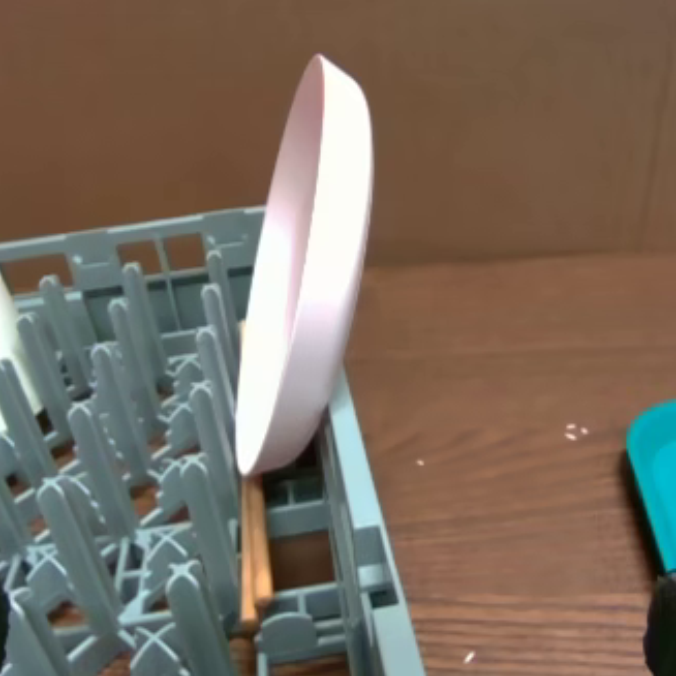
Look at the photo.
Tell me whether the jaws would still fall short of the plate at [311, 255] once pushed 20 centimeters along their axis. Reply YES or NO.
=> NO
